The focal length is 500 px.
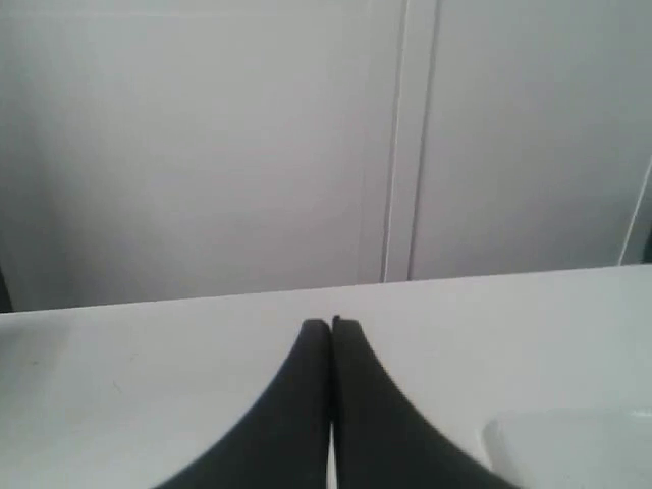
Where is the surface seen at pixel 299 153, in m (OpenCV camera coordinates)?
(-0.050, -0.136, 0.992)

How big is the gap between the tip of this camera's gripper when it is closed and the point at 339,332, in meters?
0.013

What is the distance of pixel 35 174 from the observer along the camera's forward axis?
0.968 meters

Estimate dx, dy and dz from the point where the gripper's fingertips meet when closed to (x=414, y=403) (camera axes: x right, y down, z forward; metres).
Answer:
(0.086, 0.146, 0.373)

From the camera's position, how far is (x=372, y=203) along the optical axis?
1047 mm

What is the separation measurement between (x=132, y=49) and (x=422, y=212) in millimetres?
639

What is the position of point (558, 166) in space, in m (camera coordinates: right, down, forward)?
(0.487, -0.115, 1.048)

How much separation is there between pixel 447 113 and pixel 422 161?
10.4cm

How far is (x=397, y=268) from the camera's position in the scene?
1.117m

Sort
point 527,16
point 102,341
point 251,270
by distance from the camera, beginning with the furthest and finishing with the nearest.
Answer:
point 251,270, point 527,16, point 102,341

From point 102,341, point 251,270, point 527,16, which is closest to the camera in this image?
point 102,341

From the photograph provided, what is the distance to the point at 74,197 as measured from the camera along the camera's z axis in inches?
39.08

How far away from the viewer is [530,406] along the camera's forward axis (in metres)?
0.488

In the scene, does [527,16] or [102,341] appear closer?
[102,341]

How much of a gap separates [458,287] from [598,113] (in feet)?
1.899

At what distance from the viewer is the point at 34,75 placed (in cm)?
89.5

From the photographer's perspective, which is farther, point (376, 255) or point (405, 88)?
point (376, 255)

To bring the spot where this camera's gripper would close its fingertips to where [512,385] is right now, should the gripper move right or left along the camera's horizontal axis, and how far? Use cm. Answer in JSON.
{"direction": "right", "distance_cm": 19.0}

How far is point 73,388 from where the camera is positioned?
1.697ft

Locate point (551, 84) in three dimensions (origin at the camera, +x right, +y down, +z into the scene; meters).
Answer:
(0.438, -0.266, 0.975)

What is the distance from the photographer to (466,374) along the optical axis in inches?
20.86

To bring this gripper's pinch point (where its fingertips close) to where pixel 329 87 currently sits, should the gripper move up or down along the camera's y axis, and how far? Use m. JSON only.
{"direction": "up", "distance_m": 0.286}

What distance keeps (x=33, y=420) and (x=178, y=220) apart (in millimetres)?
581

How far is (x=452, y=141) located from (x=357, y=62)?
24.8cm

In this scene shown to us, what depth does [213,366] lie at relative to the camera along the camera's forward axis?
1.784 ft

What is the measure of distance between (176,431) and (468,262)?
80.9 cm
